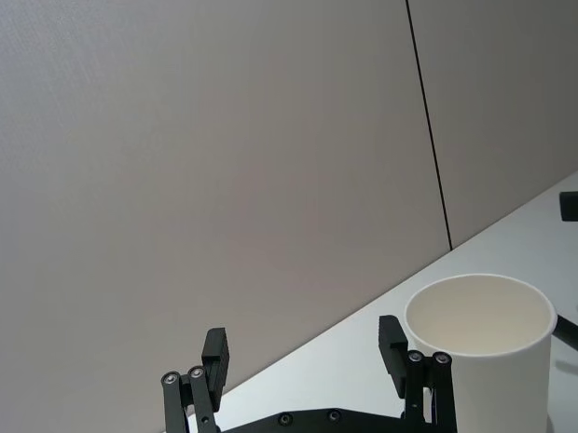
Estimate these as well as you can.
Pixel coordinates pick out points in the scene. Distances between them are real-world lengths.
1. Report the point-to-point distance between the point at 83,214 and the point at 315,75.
26.7 cm
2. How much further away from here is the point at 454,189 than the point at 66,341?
21.5 cm
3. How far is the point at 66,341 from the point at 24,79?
21.8 cm
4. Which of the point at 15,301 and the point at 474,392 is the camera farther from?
The point at 15,301
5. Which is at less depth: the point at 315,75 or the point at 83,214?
The point at 83,214
